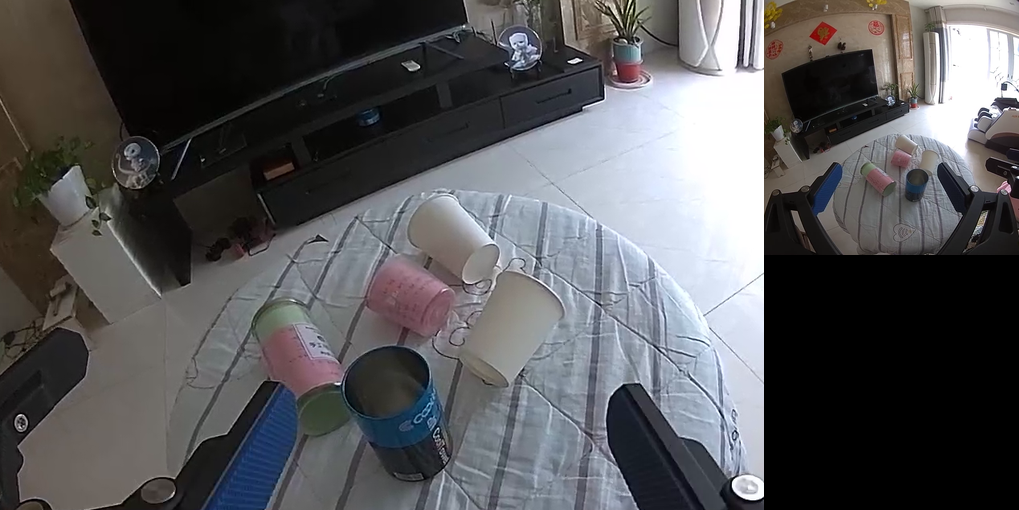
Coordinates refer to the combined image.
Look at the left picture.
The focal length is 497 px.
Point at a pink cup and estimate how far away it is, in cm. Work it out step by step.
Position in the image: (408, 292)
Edges: (374, 272), (447, 323)
Span in the image = √((447 − 374)² + (323 − 272)²) = 89 px
True span ≈ 9.0 cm
Distance from the camera = focal length × true span / span in the image = 497 × 9.0 / 89 = 50.3 cm
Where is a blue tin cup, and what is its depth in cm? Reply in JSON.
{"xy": [400, 411], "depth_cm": 32.8}
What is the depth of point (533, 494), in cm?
36.6
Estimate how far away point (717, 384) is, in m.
0.404
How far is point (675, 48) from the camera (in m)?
2.577
